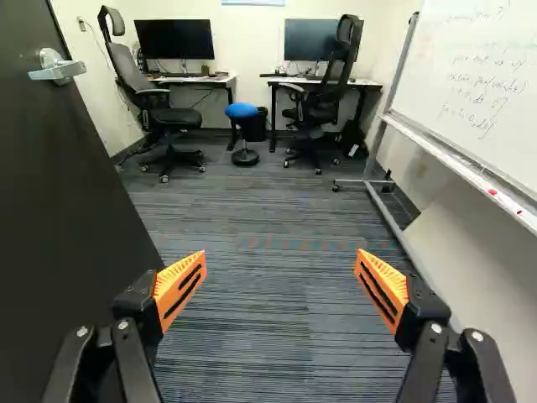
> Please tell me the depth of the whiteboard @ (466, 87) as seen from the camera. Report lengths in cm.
82.8 centimetres
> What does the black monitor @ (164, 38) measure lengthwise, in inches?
31.8 inches
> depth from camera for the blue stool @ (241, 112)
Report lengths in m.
1.842 metres
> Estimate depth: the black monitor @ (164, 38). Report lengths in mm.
2140 millimetres
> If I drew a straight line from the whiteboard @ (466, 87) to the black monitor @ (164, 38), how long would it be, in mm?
2766 millimetres
